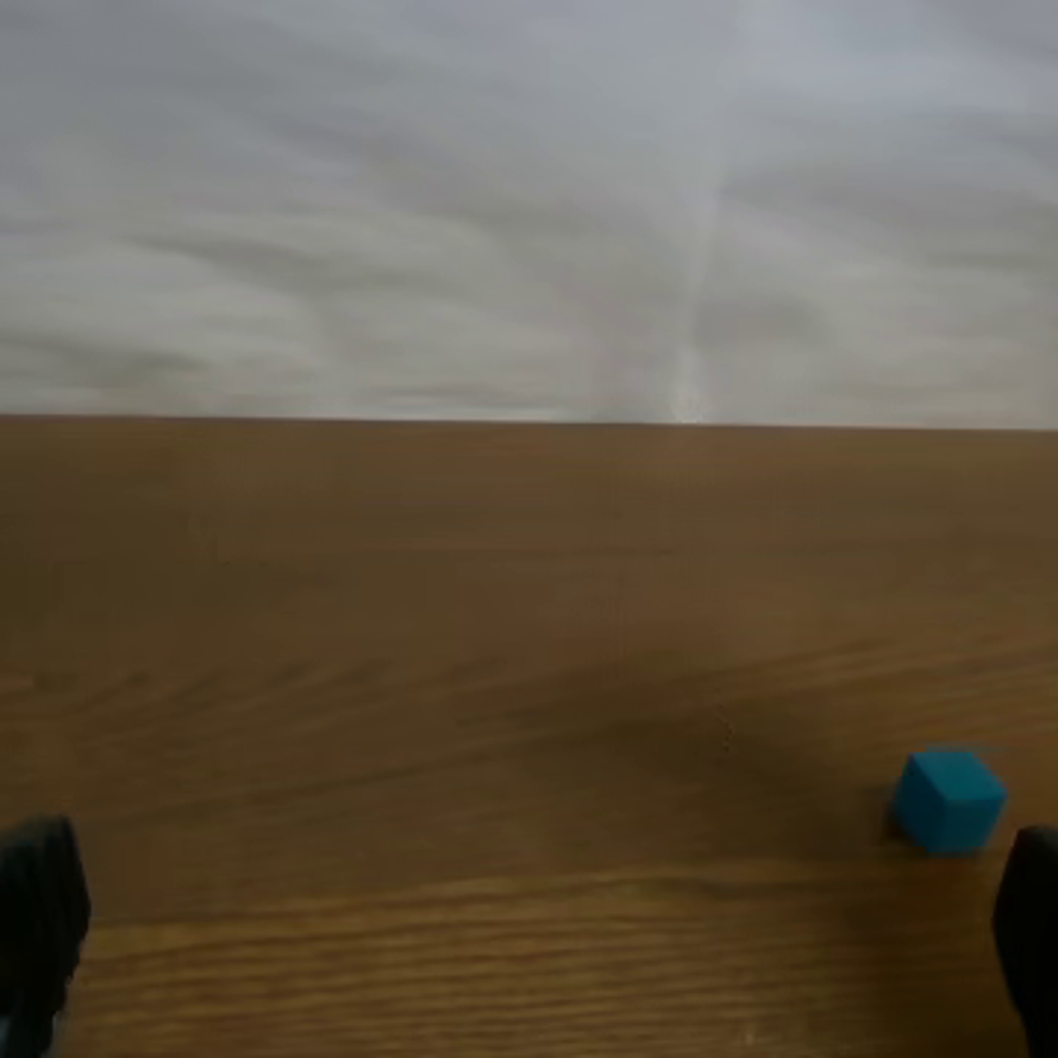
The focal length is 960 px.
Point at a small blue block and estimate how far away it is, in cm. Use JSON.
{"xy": [950, 794], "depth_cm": 34.0}
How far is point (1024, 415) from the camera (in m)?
0.746
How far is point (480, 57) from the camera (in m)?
0.545
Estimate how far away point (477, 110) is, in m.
0.558
